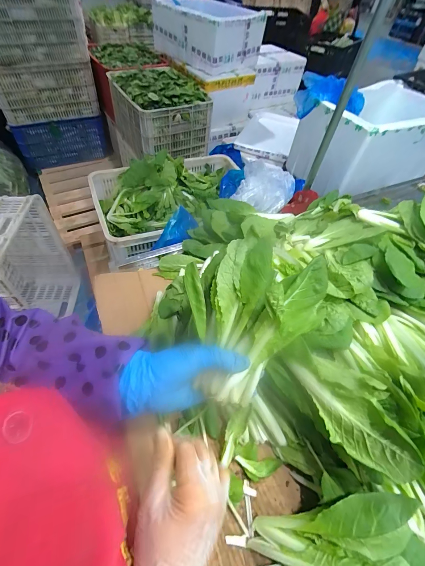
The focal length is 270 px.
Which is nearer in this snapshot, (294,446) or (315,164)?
(294,446)

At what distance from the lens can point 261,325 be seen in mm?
293

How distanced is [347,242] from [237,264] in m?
0.27

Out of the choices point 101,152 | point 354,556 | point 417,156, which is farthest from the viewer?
point 101,152

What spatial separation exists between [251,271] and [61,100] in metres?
1.90

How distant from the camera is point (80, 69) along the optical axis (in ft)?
4.75

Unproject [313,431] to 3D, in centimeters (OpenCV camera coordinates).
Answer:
(14.7, 21.7, 41.3)

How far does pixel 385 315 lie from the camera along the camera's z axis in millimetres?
408

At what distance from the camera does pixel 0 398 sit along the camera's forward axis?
0.17 m

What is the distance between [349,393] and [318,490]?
0.510 feet

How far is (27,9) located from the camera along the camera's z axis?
1157mm

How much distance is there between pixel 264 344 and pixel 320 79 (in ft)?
3.75

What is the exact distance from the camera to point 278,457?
1.378 feet

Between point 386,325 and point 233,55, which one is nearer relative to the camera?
point 386,325

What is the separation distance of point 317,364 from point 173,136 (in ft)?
4.49

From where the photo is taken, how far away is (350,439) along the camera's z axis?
34.1cm

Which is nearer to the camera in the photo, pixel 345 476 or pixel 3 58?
pixel 345 476

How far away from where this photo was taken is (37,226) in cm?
111.3

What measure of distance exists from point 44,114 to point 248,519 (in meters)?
2.05

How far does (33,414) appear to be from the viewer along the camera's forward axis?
185 millimetres

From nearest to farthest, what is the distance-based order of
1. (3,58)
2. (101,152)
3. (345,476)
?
1. (345,476)
2. (3,58)
3. (101,152)

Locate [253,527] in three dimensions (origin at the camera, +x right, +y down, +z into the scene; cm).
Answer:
(5.3, 32.7, 37.6)

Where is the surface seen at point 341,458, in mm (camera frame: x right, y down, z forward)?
(175, 241, 390)
